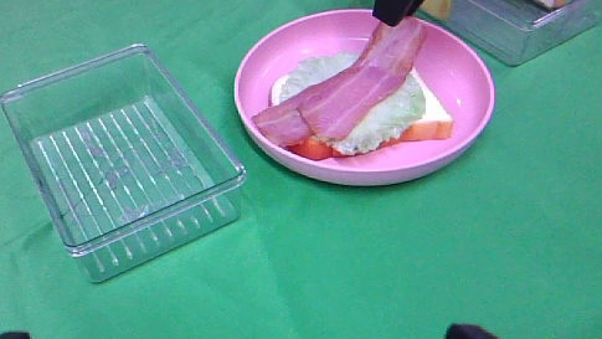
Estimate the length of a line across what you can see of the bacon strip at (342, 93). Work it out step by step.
Actual size: about 15.1 cm
Opposite edges: (277, 143), (424, 33)
Size in pixels = sqrt((424 - 277)^2 + (143 - 33)^2) = 184 px
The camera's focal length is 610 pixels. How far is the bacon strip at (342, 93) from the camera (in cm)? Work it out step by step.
Depth = focal length * actual size / size in pixels = 610 * 15.1 / 184 = 50.1 cm
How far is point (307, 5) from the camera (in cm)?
64.8
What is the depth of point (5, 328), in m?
0.416
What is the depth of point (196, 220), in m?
0.442
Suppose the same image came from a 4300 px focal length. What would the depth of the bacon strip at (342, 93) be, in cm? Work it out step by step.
Depth = focal length * actual size / size in pixels = 4300 * 15.1 / 184 = 352.9 cm
